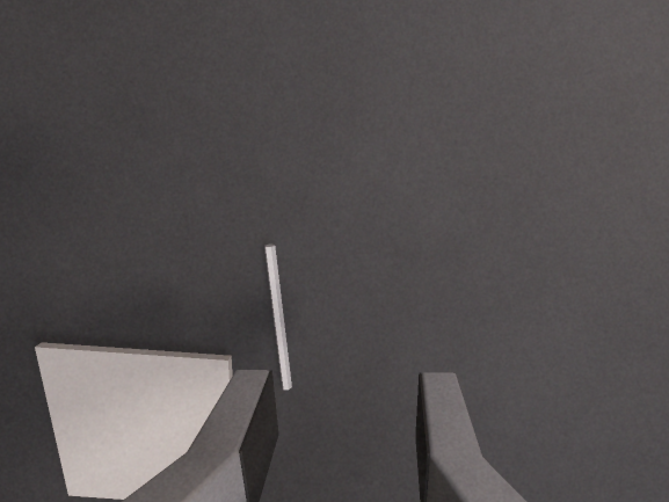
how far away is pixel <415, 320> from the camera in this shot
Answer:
Maybe 22 cm.
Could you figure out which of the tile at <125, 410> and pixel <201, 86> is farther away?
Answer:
The tile at <125, 410> is the more distant one.
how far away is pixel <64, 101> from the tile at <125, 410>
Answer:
My estimate is 16 cm.
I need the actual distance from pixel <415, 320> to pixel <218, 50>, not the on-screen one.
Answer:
15 cm or so.
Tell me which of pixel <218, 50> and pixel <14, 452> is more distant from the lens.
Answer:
Pixel <14, 452>, by depth.
